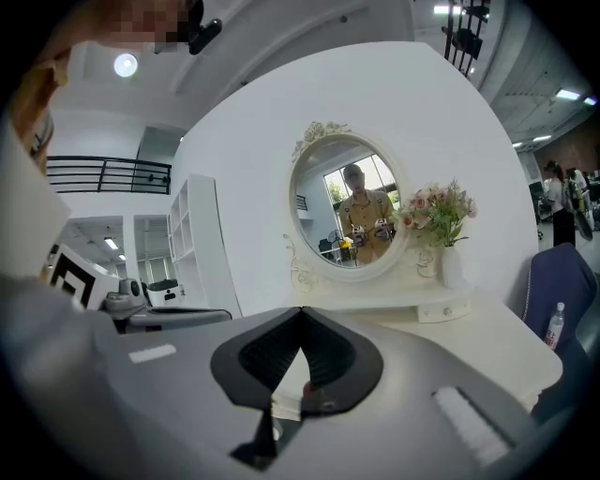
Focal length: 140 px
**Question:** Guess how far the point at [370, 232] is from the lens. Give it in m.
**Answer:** 0.506 m.

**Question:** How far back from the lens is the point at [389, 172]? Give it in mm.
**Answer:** 441 mm.

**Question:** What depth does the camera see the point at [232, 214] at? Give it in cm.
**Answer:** 95.3 cm.

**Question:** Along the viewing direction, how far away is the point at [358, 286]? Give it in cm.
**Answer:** 52.1 cm.

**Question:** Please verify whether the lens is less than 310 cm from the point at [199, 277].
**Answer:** Yes.

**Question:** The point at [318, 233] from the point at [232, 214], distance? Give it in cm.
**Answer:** 67.4 cm.

